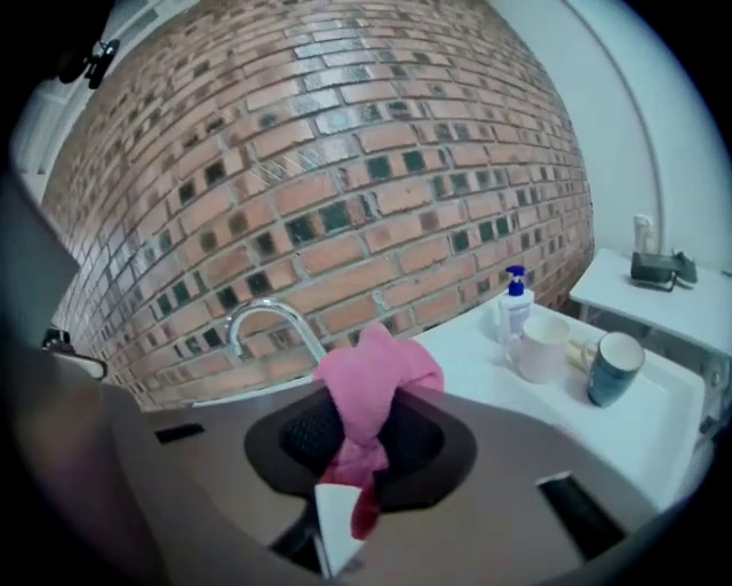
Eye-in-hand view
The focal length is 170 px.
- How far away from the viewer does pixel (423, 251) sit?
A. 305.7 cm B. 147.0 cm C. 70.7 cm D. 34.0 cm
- D
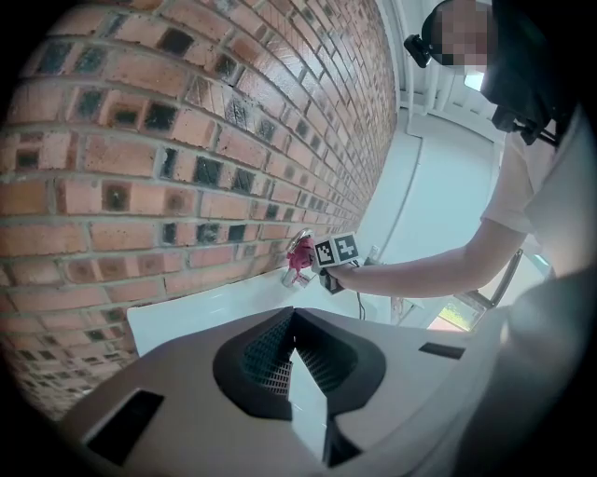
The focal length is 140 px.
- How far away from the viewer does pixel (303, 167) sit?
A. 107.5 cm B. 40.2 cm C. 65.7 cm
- B
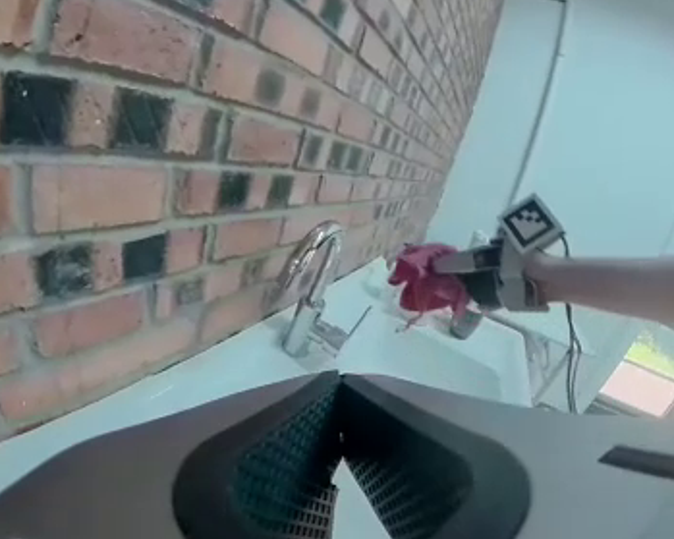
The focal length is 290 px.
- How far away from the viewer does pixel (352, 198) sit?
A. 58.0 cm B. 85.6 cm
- A
